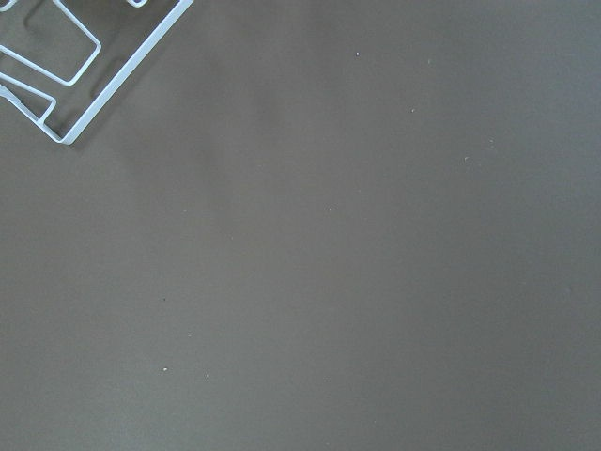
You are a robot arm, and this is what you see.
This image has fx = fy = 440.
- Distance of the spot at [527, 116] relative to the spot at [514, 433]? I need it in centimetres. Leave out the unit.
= 27.3
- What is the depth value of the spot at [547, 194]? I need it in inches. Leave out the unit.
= 14.5
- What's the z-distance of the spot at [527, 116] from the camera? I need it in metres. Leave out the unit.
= 0.364
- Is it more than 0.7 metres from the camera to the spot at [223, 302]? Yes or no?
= no
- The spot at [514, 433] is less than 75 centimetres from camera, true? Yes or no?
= yes
